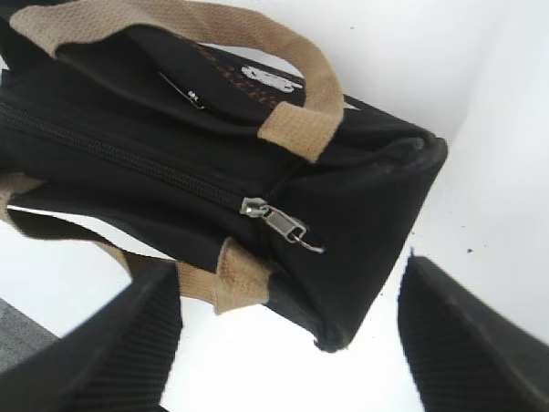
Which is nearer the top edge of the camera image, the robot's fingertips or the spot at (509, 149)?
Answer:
the spot at (509, 149)
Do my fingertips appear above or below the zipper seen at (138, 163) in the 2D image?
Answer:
below
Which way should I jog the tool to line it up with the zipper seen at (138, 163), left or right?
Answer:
left
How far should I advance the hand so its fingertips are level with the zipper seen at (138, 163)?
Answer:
7.5 centimetres
